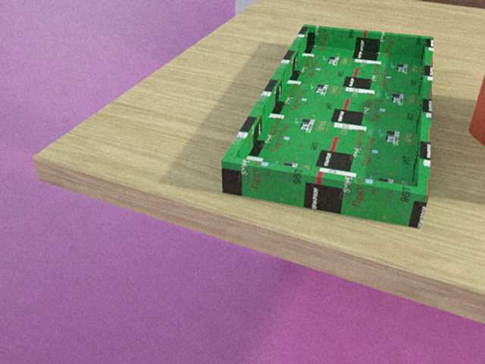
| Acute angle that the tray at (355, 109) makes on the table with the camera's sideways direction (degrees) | 73 |
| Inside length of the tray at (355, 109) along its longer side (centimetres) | 30.8 |
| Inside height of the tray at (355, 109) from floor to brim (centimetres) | 2.3 |
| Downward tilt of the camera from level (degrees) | 36 |
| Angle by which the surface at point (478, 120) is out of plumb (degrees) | 0 |
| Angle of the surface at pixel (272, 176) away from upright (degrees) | 0 |
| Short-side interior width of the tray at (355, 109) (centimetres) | 14.1 |
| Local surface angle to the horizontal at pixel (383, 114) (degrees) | 0 |
